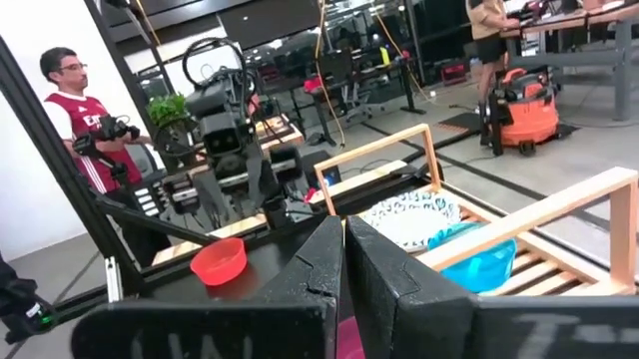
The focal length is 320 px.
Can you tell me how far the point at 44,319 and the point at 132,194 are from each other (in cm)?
105.7

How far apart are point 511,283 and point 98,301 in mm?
781

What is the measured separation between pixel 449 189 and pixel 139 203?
155.6 cm

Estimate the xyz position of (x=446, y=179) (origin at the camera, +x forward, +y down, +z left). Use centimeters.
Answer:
(234.2, 0.5, -90.0)

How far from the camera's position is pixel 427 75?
407.7 cm

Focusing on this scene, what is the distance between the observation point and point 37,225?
3233mm

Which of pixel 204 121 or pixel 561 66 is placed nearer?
pixel 204 121

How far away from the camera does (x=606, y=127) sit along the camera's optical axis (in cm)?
228.6

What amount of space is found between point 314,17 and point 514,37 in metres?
1.889

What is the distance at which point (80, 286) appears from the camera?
2356 millimetres

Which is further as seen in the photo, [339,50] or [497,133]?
[339,50]

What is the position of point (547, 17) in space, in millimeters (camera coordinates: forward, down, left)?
(2649, -1302, -1843)

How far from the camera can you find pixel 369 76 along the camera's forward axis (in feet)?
11.281

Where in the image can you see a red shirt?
[75,111]

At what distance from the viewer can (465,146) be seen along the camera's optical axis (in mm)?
2755

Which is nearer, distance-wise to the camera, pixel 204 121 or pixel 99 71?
pixel 204 121

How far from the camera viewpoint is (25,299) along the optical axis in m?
0.685

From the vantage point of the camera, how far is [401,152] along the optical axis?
2.975 metres
